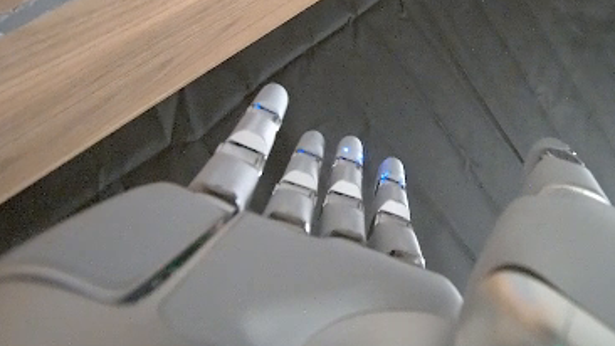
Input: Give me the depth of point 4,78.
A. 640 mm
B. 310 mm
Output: B
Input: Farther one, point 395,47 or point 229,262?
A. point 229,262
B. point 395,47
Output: B
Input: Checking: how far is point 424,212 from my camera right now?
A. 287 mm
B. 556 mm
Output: B
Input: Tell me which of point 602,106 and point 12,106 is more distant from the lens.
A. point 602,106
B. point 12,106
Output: A
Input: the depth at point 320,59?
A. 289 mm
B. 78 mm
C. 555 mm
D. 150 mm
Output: C
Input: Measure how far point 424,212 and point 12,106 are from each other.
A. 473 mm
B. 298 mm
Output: A
